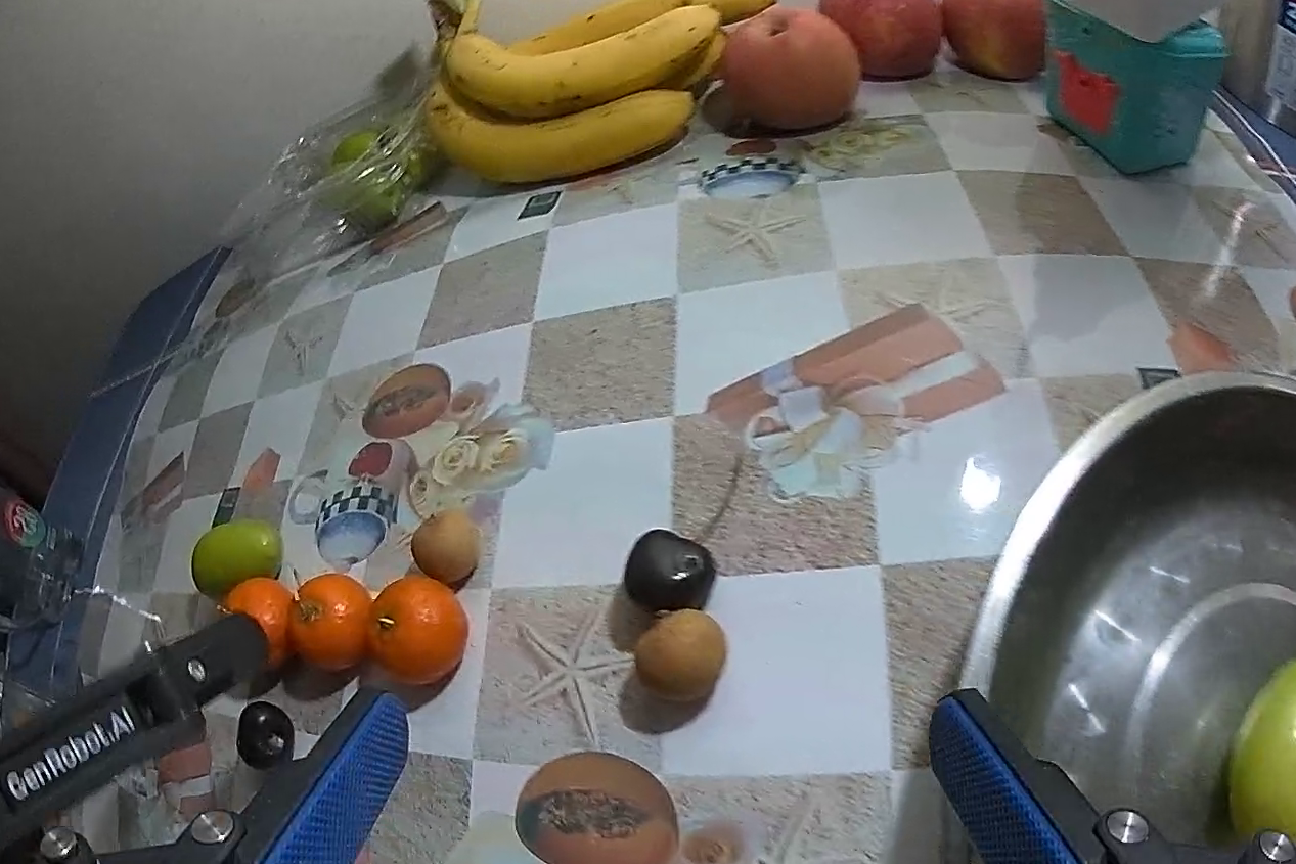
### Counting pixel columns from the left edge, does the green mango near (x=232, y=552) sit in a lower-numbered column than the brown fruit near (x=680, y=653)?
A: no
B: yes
B: yes

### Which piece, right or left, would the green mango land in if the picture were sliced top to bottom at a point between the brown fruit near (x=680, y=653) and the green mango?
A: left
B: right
A: left

